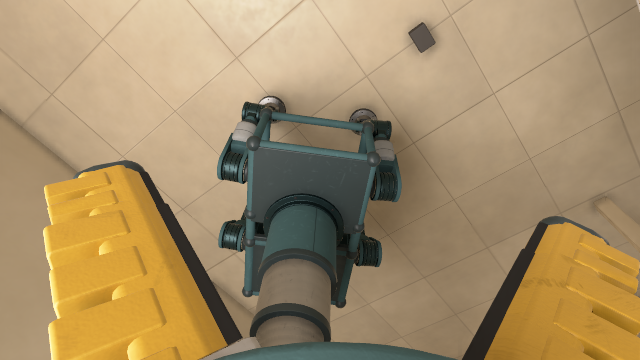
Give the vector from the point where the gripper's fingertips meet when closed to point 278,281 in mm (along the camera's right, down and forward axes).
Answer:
(-81, 169, 565)

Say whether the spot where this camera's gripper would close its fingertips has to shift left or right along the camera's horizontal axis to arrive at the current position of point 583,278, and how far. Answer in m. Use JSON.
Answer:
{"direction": "right", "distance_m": 0.054}

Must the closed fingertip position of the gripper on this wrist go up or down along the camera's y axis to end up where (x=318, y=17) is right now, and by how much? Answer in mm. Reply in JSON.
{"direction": "up", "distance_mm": 507}

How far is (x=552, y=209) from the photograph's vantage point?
4.792 feet

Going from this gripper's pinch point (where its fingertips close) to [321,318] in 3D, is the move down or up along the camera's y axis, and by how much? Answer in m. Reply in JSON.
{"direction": "down", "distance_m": 0.219}

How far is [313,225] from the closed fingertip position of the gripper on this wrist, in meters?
0.69

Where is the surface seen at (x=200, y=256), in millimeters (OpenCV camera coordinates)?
(-529, 339, 1662)

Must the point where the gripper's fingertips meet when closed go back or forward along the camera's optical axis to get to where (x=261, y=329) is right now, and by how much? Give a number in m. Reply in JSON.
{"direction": "forward", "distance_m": 0.509}

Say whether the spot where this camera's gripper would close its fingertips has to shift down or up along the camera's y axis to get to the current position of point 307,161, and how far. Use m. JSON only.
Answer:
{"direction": "up", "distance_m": 0.056}

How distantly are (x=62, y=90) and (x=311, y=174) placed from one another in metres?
1.02

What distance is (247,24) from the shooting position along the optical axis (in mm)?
1155

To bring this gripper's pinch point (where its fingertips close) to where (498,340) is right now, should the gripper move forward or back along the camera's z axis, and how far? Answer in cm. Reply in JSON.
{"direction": "back", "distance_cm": 4.7}

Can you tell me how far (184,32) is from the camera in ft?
3.85

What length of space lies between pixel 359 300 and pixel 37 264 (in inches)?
49.55

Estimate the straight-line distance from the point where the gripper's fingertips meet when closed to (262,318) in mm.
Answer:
567

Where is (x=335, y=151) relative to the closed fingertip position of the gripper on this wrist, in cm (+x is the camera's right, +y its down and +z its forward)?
(2.8, -7.8, 70.3)

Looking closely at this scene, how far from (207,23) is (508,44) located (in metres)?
0.93

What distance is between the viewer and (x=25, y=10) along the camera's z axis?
1159 millimetres

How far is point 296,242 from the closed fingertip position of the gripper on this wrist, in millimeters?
646

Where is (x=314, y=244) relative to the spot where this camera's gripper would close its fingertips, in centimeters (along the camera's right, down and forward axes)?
(-1.7, 11.5, 64.1)
